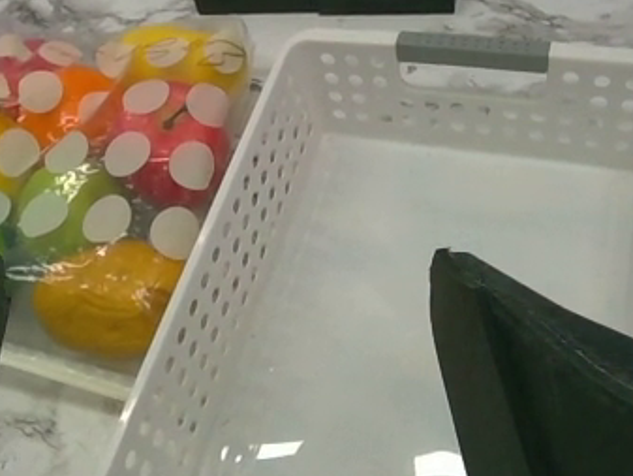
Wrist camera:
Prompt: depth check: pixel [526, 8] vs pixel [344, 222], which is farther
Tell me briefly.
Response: Pixel [526, 8] is deeper.

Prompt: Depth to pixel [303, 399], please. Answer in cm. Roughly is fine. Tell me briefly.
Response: Approximately 39 centimeters.

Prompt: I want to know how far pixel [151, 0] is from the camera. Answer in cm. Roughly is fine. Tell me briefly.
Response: That's 60 centimeters.

